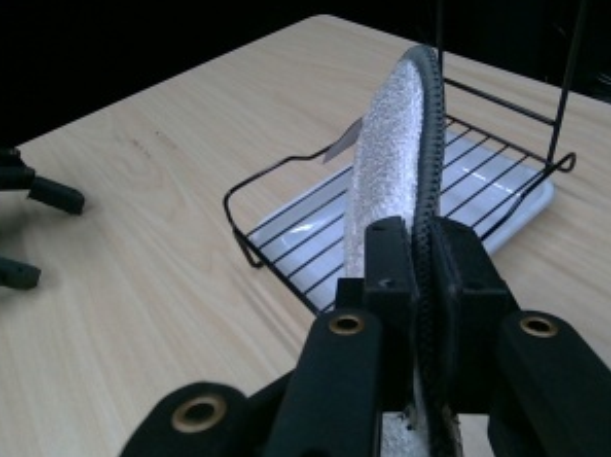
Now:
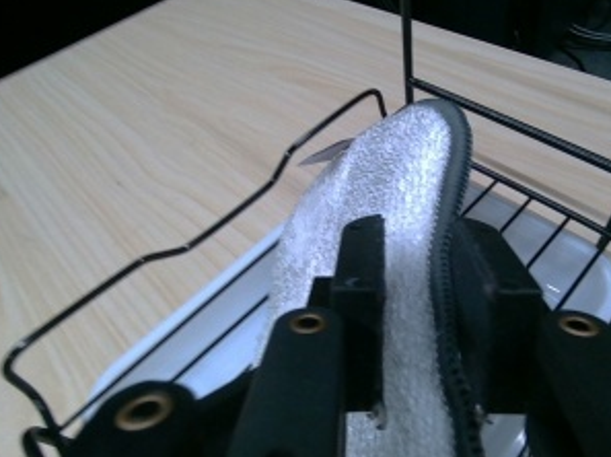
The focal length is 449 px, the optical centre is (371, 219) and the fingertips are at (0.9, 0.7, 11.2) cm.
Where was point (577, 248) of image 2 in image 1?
[528, 172]
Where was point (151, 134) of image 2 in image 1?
[267, 116]
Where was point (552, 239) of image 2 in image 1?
[513, 167]
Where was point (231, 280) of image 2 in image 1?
[316, 190]
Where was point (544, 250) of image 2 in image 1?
[506, 172]
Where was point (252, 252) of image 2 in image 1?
[329, 177]
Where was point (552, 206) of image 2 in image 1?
[518, 149]
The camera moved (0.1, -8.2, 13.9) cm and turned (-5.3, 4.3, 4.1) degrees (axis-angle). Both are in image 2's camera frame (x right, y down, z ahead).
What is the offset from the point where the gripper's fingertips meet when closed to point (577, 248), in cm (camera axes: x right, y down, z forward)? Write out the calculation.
Same point in image 1: (528, 172)
Lens distortion: small
Corrected for the turn = (528, 172) rotated by (5.3, -4.3, -4.1) degrees = (488, 121)
Parallax in y = 121 − 248 = -127 px
Pixels from centre = 121 − 219 = -98 px
Depth = (focal length × move down − pixels from centre × move ahead) / parallax = (449 × (-8.2) − (-98) × 13.9) / (-127) = (-3681.8 − (-1362.2)) / (-127) = -2319.6 / (-127) = 18.3 cm
Right of the camera = (x − centre x) × depth / focal length = (577 − 371) × 18.3 / 449 = 8.4 cm
Down from the camera = (y − centre y) × depth / focal length = (248 − 219) × 18.3 / 449 = 1.2 cm
Offset = (right, down, depth) − fingertips = (8.4, 1.2, 18.3) − (0.9, 0.7, 11.2) = (7.5, 0.5, 7.1) cm
Between the fingers? no
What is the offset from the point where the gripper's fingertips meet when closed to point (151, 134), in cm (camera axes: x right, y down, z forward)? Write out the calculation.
Same point in image 1: (267, 116)
Lens distortion: small
Corrected for the turn = (267, 116) rotated by (5.3, -4.3, -4.1) degrees = (219, 78)
Parallax in x = 219 − 151 = 68 px
Pixels from centre = 219 − 371 = -152 px
Depth = (focal length × move right − pixels from centre × move ahead) / parallax = (449 × 0.1 − (-152) × 13.9) / 68 = (44.9 − (-2112.8)) / 68 = 2157.7 / 68 = 31.7 cm
Right of the camera = (x − centre x) × depth / focal length = (151 − 371) × 31.7 / 449 = -15.5 cm
Down from the camera = (y − centre y) × depth / focal length = (134 − 219) × 31.7 / 449 = -6.0 cm
Offset = (right, down, depth) − fingertips = (-15.5, -6.0, 31.7) − (0.9, 0.7, 11.2) = (-16.4, -6.7, 20.5) cm
Between the fingers? no
